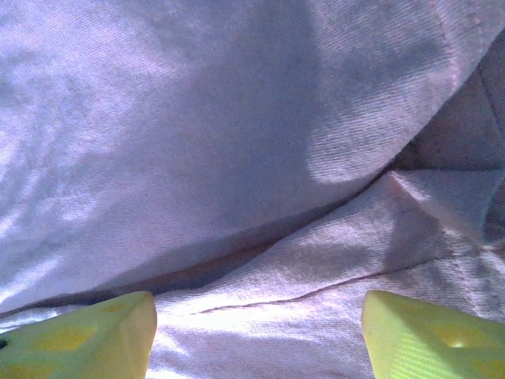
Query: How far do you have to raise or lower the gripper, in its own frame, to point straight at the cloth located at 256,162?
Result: Up 3.3 centimetres
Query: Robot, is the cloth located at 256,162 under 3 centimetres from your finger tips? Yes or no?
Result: No
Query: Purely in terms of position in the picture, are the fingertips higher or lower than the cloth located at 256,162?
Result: Lower
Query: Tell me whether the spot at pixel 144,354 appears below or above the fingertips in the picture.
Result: Below
